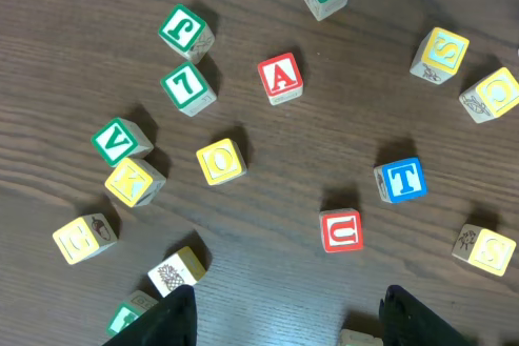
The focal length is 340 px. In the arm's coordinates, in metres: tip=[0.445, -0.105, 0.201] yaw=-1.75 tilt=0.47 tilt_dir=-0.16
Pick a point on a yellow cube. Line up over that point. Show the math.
Yellow cube: pixel (221, 161)
Where the gripper would land: (286, 226)
Error right in the picture ~ -0.051 m
Error up in the picture ~ 0.054 m
Picture right, in the arm's axes = (cos(yaw), sin(yaw)) = (cos(-1.75), sin(-1.75)) = (-0.178, -0.984)
Picture up, in the arm's axes = (-sin(yaw), cos(yaw)) = (0.984, -0.178)
Move = error right * picture right + error up * picture up = -0.051 * (-0.178, -0.984) + 0.054 * (0.984, -0.178) = (0.062, 0.041) m
Goal = tip + move = (0.445, -0.105) + (0.062, 0.041) = (0.507, -0.064) m
Length of the move = sqrt(0.062**2 + 0.041**2) = 0.074 m
Lined up before the move (within 0.02 m)? 0.074 >= 0.02, so no
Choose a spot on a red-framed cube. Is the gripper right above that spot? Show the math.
Red-framed cube: pixel (279, 72)
Where the gripper would land: (286, 226)
Error right in the picture ~ -0.006 m
Error up in the picture ~ 0.125 m
Picture right, in the arm's axes = (cos(yaw), sin(yaw)) = (cos(-1.75), sin(-1.75)) = (-0.178, -0.984)
Picture up, in the arm's axes = (-sin(yaw), cos(yaw)) = (0.984, -0.178)
Move = error right * picture right + error up * picture up = -0.006 * (-0.178, -0.984) + 0.125 * (0.984, -0.178) = (0.124, -0.016) m
Goal = tip + move = (0.445, -0.105) + (0.124, -0.016) = (0.569, -0.121) m
Length of the move = sqrt(0.124**2 + (-0.016)**2) = 0.125 m
Lined up (within 0.02 m)? 0.125 >= 0.02, so no
